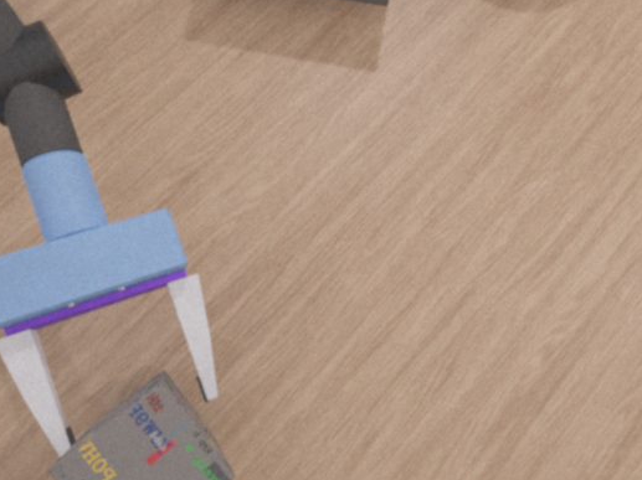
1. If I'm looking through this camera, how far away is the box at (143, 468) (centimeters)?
31.2
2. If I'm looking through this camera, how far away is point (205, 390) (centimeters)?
41.3
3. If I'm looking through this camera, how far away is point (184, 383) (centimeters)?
52.4
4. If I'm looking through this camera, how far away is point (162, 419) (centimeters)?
31.9
